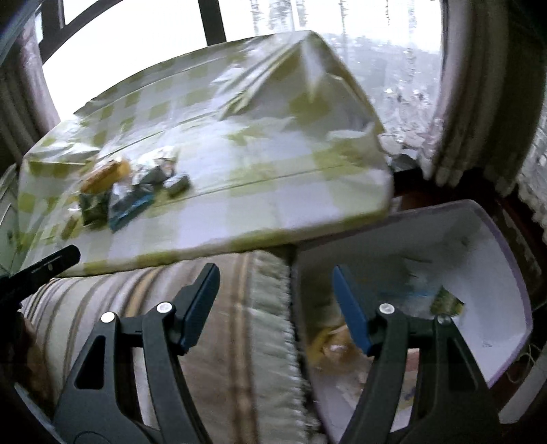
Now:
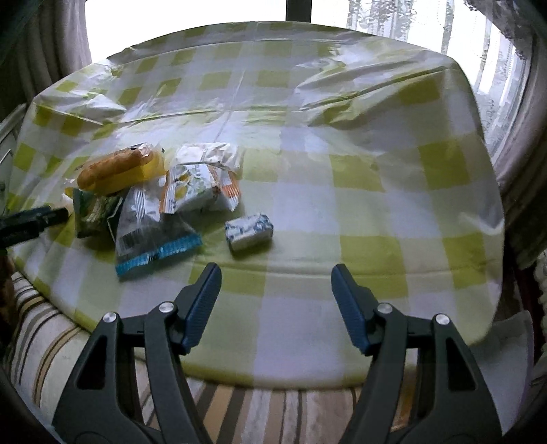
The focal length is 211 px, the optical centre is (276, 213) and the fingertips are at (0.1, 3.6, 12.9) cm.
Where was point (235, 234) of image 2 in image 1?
[168, 184]
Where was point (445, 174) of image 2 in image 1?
[312, 112]
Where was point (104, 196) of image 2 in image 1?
[98, 193]
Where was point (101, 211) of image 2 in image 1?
[98, 200]
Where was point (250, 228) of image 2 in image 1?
[176, 179]
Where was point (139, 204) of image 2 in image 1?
[119, 189]
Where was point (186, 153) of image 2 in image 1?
[142, 158]
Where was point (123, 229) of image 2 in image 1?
[112, 203]
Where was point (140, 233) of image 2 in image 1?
[121, 201]
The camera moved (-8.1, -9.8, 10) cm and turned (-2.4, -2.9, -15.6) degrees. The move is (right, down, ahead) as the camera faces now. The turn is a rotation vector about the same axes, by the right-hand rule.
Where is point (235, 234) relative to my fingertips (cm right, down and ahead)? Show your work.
Same point in image 1: (168, 184)
Lens distortion: too large to triangulate
Depth by eye ≈ 15.2 cm
Right of the camera = (x − centre x) × depth ÷ focal length = (235 − 276) × 15.2 ÷ 211 = -3.0 cm
Down from the camera = (y − centre y) × depth ÷ focal length = (234 − 213) × 15.2 ÷ 211 = 1.5 cm
From the fingertips = (right, down, depth) − fingertips = (-3.0, 1.5, 15.2) − (0.1, 3.6, 12.9) = (-3.1, -2.1, 2.3) cm
Between the fingers? no
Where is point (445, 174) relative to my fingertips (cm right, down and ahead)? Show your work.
Same point in image 1: (312, 112)
Lens distortion: too large to triangulate
Depth by eye ≈ 17.6 cm
Right of the camera ≈ 18.9 cm
Down from the camera ≈ -4.3 cm
From the fingertips = (right, down, depth) − fingertips = (18.9, -4.3, 17.6) − (0.1, 3.6, 12.9) = (18.8, -7.9, 4.7) cm
Between the fingers? no
